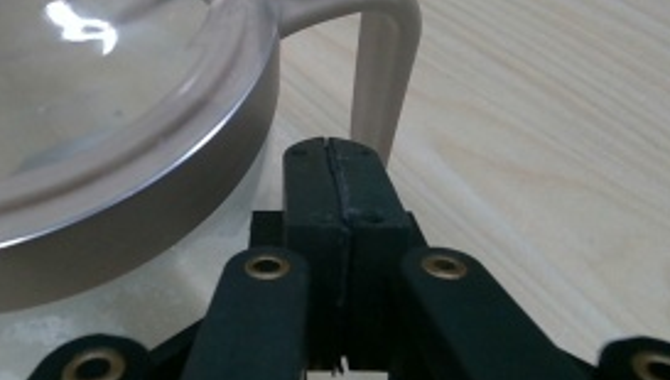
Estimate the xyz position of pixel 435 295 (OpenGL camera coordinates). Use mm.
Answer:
(12, -13, -69)

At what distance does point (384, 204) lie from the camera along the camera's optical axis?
8.5cm

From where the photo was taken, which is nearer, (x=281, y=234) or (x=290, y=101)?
(x=281, y=234)

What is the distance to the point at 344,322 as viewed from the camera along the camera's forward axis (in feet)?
0.26

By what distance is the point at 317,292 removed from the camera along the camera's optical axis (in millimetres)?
79

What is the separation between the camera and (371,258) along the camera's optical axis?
0.08 m

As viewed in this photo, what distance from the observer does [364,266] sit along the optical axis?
3.11 inches

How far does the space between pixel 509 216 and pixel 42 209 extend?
0.14 metres

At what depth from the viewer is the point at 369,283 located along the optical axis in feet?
0.26

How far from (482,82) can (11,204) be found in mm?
170

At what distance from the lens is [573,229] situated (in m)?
0.17

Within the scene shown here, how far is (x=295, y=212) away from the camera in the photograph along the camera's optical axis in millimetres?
82

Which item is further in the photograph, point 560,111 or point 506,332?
point 560,111

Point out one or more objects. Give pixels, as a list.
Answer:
- lid (6, 13)

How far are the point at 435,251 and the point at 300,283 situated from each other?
0.02 m

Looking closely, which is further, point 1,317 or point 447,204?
point 447,204

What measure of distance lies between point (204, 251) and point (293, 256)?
0.262 feet

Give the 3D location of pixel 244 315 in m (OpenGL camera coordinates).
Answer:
(-0.011, -0.015, -0.063)
